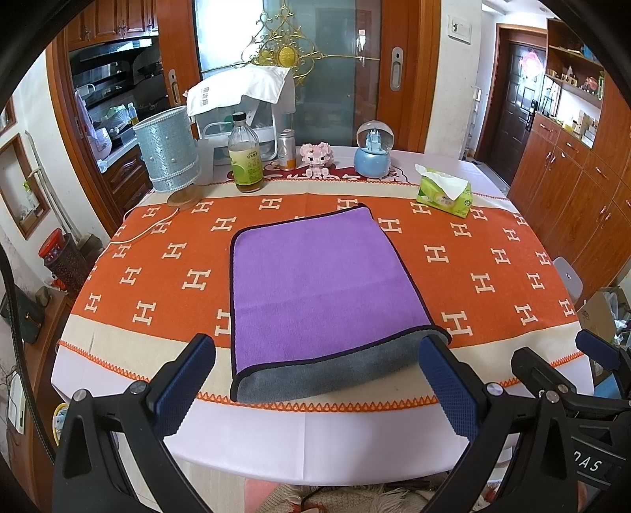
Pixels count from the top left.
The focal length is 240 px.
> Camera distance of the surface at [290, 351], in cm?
30.8 cm.
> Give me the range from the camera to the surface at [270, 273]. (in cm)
39.6 cm.
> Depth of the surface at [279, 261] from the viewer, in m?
0.412 m.
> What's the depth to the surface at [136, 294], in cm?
37.1 cm.
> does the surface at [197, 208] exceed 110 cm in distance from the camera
No.
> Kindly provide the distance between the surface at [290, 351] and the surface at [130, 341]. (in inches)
11.0 in.
